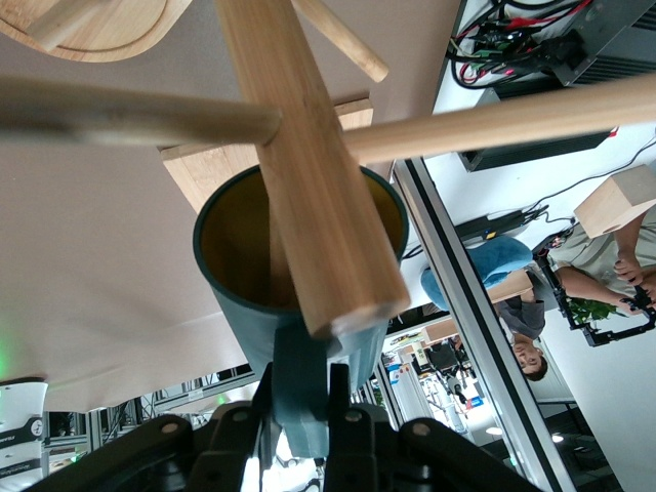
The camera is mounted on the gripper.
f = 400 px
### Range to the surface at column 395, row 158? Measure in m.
Looks like 0.099 m.

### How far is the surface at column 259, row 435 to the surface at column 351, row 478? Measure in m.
roughly 0.038 m

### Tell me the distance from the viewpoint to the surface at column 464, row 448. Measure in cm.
That's 10.2 cm.

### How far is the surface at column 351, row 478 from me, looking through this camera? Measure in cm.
Estimated at 8.6 cm.

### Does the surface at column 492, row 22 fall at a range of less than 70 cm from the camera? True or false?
True

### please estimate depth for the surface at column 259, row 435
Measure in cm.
Around 11.4 cm.

